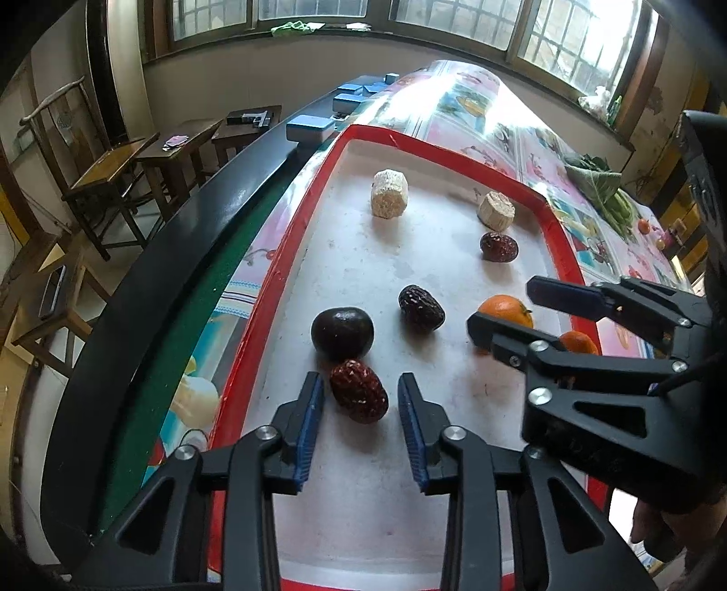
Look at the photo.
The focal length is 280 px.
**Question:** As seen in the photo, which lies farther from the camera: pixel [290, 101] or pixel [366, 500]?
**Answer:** Pixel [290, 101].

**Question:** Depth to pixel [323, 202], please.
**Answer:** 177 mm.

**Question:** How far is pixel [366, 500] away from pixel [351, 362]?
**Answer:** 65 mm.

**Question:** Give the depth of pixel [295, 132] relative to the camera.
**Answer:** 226 mm.

